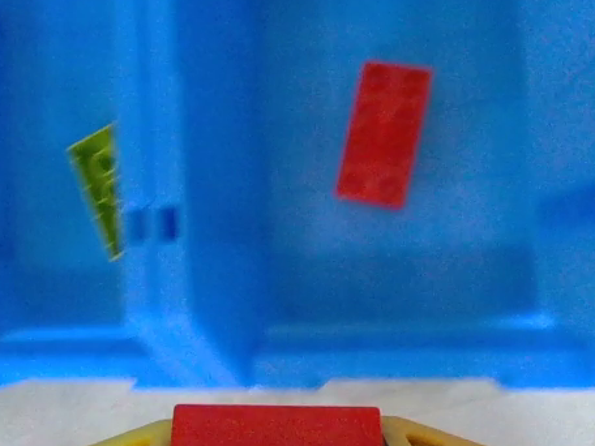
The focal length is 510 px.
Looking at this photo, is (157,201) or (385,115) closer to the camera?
(157,201)

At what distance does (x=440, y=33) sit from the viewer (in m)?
0.26

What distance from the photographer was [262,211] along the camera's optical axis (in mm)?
249

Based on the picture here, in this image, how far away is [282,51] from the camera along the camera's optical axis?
0.27 m

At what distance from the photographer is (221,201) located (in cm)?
19.1

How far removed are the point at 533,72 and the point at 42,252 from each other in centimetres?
26.8

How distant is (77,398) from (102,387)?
1.7 cm

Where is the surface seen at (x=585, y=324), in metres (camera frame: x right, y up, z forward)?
(0.106, -0.037, 0.192)

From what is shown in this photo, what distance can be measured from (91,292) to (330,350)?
0.14 metres

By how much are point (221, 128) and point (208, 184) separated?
0.099 feet

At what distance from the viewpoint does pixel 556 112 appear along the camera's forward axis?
8.38 inches

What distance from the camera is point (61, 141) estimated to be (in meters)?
0.29

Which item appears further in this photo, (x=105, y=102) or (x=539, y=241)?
(x=105, y=102)

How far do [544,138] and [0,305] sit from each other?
28.6 centimetres

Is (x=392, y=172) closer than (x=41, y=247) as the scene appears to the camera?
Yes

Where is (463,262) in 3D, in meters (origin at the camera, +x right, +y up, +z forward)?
(0.079, -0.019, 0.247)

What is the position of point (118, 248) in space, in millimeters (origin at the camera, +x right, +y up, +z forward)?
(-92, -13, 257)

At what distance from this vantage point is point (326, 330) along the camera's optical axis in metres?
0.26

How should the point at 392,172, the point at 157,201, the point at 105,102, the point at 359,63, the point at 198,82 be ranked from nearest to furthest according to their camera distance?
the point at 157,201 → the point at 198,82 → the point at 392,172 → the point at 359,63 → the point at 105,102

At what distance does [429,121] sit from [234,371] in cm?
15.1

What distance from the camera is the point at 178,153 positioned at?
159mm

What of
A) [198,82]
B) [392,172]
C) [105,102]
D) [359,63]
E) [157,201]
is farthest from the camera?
[105,102]

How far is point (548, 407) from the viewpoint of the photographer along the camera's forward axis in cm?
23.9
